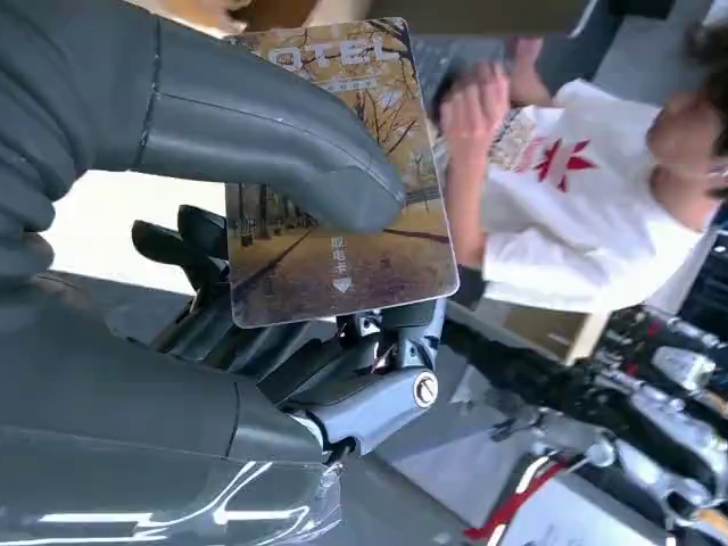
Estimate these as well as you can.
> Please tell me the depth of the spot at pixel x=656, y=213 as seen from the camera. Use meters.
0.801
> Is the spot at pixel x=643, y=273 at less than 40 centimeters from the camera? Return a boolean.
False
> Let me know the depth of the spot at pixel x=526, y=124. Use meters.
1.045
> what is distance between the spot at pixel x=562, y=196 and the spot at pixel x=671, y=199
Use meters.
0.184
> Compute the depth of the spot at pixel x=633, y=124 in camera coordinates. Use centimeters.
91.1
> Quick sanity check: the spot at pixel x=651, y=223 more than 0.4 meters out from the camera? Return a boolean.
True
